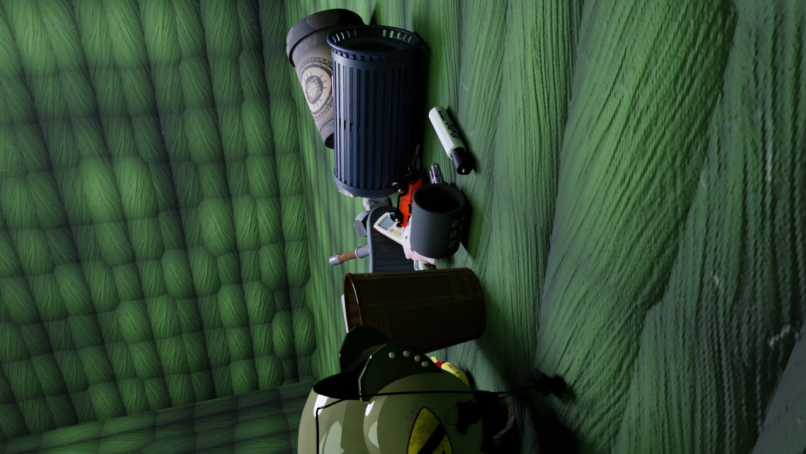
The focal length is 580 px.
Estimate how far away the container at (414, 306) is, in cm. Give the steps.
Opposite edges: (344, 315), (485, 308)
Physical size ≈ 19.2 cm
Apparent size = √((485 - 344)² + (315 - 308)²) = 141 px
Depth = focal length × physical size / apparent size = 580 × 19.2 / 141 = 79.0 cm
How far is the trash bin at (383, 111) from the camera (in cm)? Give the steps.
Opposite edges: (376, 25), (376, 197)
Physical size ≈ 27.6 cm
Apparent size = 197 - 25 = 172 px
Depth = focal length × physical size / apparent size = 580 × 27.6 / 172 = 93.1 cm
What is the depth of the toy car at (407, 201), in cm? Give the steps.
Opposite edges: (417, 171), (397, 226)
Physical size ≈ 9.5 cm
Apparent size = √((417 - 397)² + (226 - 171)²) = 59 px
Depth = focal length × physical size / apparent size = 580 × 9.5 / 59 = 93.4 cm
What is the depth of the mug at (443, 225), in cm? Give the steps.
Opposite edges: (440, 183), (440, 259)
Physical size ≈ 10.6 cm
Apparent size = 259 - 183 = 76 px
Depth = focal length × physical size / apparent size = 580 × 10.6 / 76 = 80.9 cm
